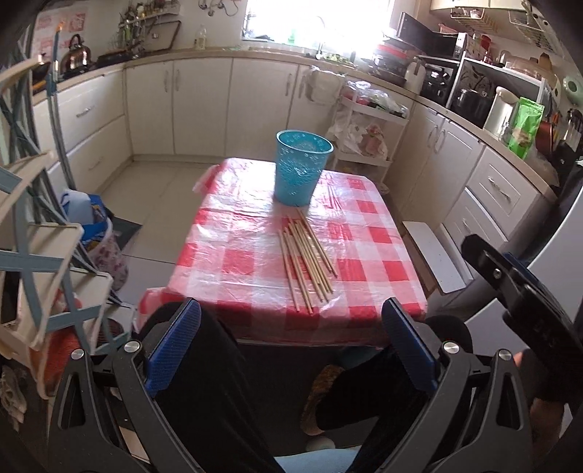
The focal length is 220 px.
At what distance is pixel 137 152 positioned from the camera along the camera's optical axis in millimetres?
1283

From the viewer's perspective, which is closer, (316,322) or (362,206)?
(316,322)

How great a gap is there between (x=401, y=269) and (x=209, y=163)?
1380 mm

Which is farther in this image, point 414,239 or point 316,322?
point 414,239

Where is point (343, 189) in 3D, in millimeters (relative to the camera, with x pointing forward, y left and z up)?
(659, -163, 145)

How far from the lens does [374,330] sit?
0.39 m

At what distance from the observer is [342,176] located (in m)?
0.71

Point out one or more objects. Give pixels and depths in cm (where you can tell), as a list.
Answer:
- bucket (96, 226): 51.1 cm
- red-checked tablecloth (237, 262): 40.1 cm
- folding rack (32, 255)
- blue perforated basket (301, 168): 47.2 cm

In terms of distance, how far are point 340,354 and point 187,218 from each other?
922 mm

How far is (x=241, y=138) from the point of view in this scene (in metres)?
1.30

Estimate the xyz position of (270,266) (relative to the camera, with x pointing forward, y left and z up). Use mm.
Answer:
(410, 35, -55)

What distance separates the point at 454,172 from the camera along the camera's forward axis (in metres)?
0.81

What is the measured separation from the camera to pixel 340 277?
1.383 feet

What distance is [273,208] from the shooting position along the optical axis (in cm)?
53.6

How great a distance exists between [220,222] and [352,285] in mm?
300

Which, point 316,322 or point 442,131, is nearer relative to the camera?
point 316,322

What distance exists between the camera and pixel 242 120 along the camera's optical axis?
1212 millimetres

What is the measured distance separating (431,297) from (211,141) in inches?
59.28
